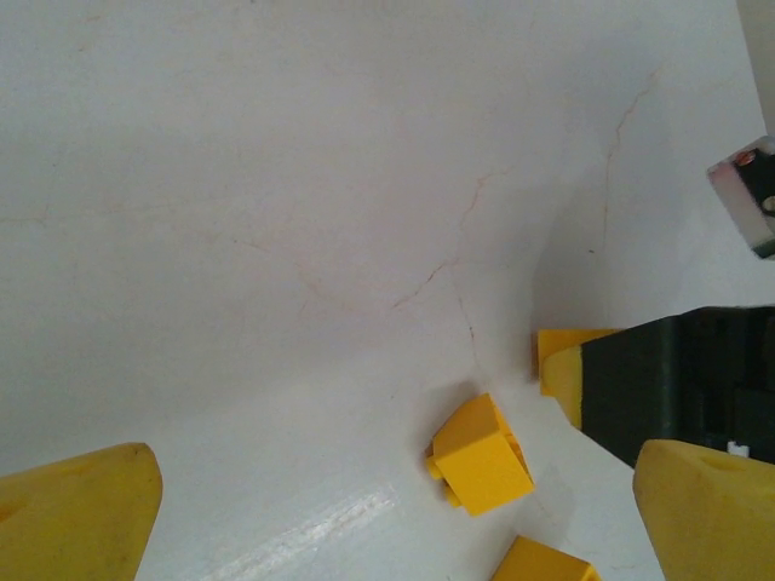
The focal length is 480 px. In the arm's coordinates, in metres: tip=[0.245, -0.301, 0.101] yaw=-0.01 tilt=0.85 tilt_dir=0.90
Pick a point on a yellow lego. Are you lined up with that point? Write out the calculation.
Yellow lego: pixel (475, 454)
Where the gripper would land if it went straight down: (255, 430)
Offset right in the image ≈ 0.079 m
Offset up in the image ≈ -0.012 m
Image right, in the arm's axes = (cos(yaw), sin(yaw)) = (cos(-0.01), sin(-0.01)) = (1.000, -0.010)
Image up, in the arm's axes = (-sin(yaw), cos(yaw)) = (0.010, 1.000)
Move = offset right * image right + offset up * image up = 0.079 * (1.000, -0.010) + (-0.012) * (0.010, 1.000) = (0.079, -0.013) m
New position = tip + move = (0.245, -0.301) + (0.079, -0.013) = (0.324, -0.314) m
Length of the move = sqrt(0.079^2 + (-0.013)^2) = 0.080 m
Lined up (within 0.02 m)? 0.080 >= 0.02, so no
